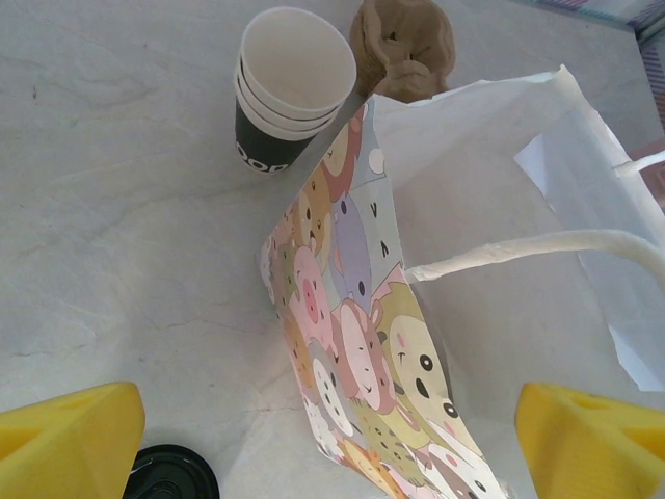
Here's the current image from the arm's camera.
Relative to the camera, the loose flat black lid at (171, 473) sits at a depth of 31cm.
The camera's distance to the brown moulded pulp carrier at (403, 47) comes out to 47cm.
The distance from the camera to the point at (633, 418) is 7cm.
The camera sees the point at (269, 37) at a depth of 30cm.
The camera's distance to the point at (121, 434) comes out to 8cm.
